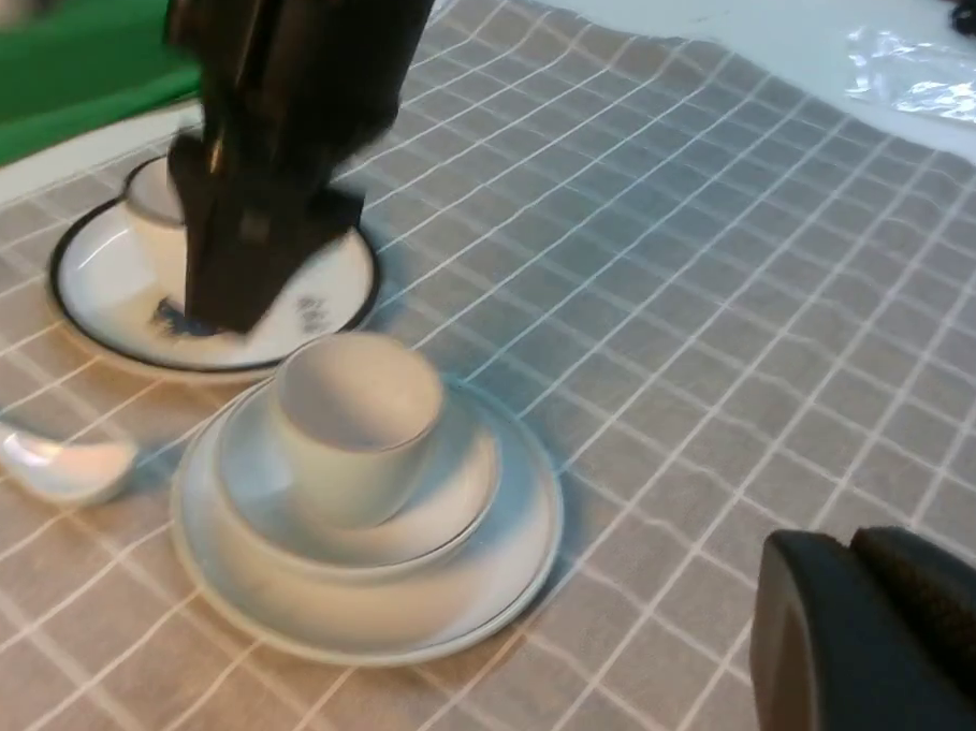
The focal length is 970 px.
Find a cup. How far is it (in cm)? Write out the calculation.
Position in the image: (355, 383)
Edge pixels: (319, 517), (377, 334)
Apparent size = sqrt((377 - 319)^2 + (517 - 334)^2) = 192 px
True size: about 8.6 cm
Depth = focal length * true size / apparent size = 970 * 8.6 / 192 = 43.4 cm
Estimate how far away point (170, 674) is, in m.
0.403
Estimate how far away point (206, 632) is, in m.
0.418
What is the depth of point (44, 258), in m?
0.593
